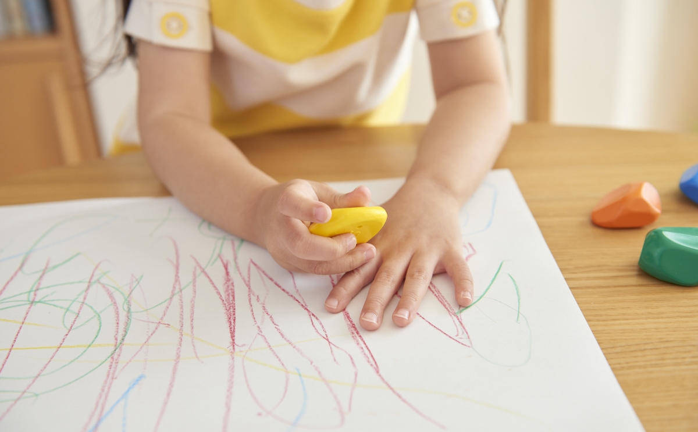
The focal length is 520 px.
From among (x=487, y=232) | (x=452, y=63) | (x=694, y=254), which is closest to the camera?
(x=694, y=254)

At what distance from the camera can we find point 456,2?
0.48 metres

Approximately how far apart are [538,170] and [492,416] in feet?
0.92

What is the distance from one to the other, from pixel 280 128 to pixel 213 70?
0.32ft

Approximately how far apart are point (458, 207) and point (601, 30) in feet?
3.29

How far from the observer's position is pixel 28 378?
0.26 metres

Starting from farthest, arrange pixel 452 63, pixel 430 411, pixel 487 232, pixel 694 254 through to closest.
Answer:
pixel 452 63 > pixel 487 232 > pixel 694 254 > pixel 430 411

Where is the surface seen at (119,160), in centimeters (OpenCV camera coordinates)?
(-23, -6, 53)

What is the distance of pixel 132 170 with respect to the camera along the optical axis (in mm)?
504

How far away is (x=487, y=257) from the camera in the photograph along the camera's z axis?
0.33 meters

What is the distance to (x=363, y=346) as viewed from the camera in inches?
10.3

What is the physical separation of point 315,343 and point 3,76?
1280 millimetres

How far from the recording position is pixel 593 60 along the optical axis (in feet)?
3.88

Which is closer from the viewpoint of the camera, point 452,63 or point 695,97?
point 452,63

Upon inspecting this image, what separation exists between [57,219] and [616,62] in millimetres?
1206

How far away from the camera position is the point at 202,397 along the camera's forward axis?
0.77 feet

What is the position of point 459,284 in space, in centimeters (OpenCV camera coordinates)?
(6, 4, 30)

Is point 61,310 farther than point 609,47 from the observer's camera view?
No

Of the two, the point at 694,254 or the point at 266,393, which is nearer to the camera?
the point at 266,393

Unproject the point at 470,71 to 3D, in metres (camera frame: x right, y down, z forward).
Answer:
(0.12, -0.14, 0.50)

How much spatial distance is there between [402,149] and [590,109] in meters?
0.93

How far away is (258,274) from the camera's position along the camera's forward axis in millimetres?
333

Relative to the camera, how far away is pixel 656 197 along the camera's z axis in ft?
1.19
